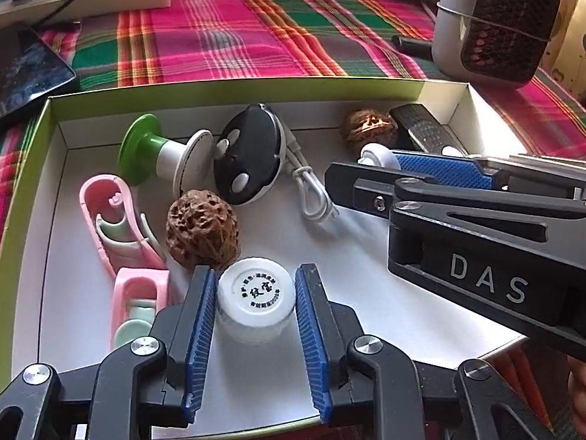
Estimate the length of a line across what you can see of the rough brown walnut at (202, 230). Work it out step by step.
Actual size ≈ 2.6 cm
Edges: (166, 233), (239, 227)
Apparent size = √((239 - 166)² + (233 - 227)²) = 73 px
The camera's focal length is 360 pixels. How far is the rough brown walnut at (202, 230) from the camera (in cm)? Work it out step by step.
Depth = focal length × actual size / apparent size = 360 × 2.6 / 73 = 12.8 cm
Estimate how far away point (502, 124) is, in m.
0.171
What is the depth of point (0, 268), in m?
0.095
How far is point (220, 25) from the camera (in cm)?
29.0
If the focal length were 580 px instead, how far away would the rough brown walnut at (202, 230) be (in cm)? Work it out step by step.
Depth = focal length × actual size / apparent size = 580 × 2.6 / 73 = 20.7 cm
